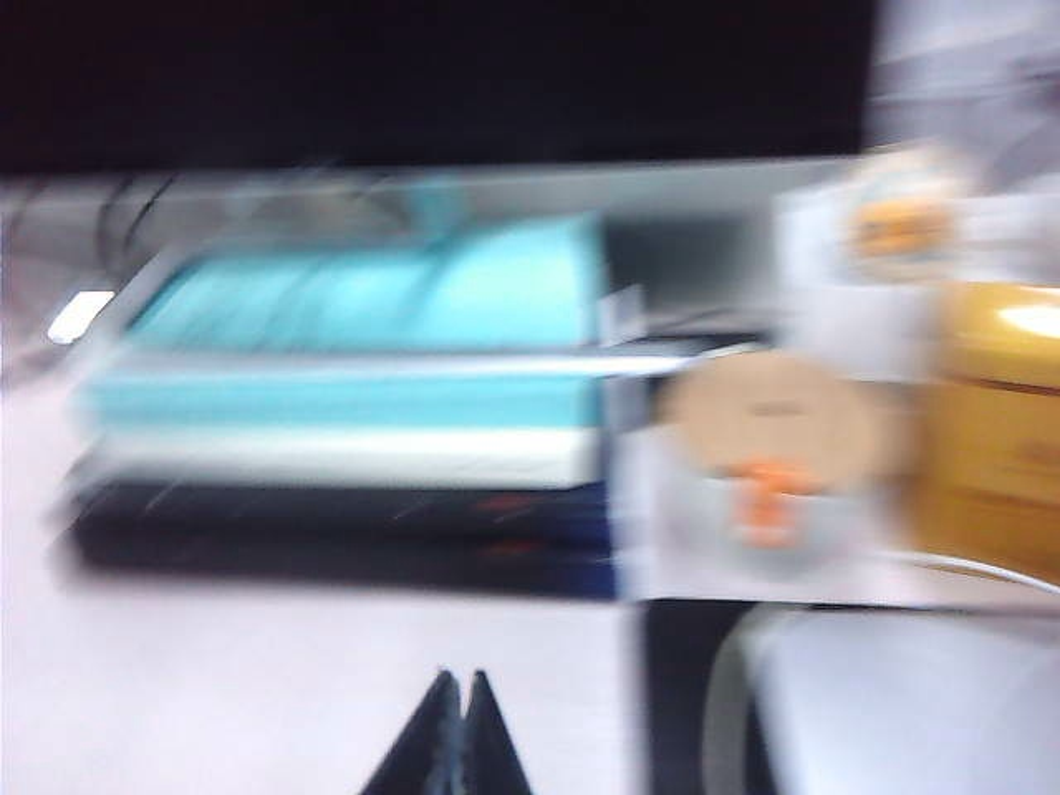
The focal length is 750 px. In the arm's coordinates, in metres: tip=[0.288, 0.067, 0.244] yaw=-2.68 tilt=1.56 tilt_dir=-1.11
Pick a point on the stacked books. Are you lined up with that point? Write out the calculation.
Stacked books: pixel (350, 416)
Going straight down, the gripper lands: below the image
Error right in the image ≈ -0.099 m
Error up in the image ≈ 0.246 m
Image right, in the arm's axes = (cos(yaw), sin(yaw)) = (cos(-2.68), sin(-2.68)) = (-0.895, -0.445)
Image up, in the arm's axes = (-sin(yaw), cos(yaw)) = (0.445, -0.895)
Move = error right × image right + error up × image up = -0.099 × (-0.895, -0.445) + 0.246 × (0.445, -0.895) = (0.198, -0.176) m
Goal = tip + move = (0.288, 0.067) + (0.198, -0.176) = (0.486, -0.109) m
Distance to move = √(0.198² + (-0.176)²) = 0.265 m
Lined up (within 0.02 m)? 0.265 ≥ 0.02, so no
